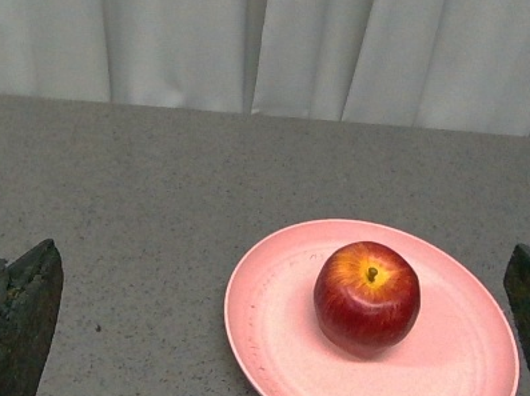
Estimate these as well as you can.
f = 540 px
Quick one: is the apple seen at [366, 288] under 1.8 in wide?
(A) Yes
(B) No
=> (B) No
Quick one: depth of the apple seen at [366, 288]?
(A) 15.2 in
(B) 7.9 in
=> (A) 15.2 in
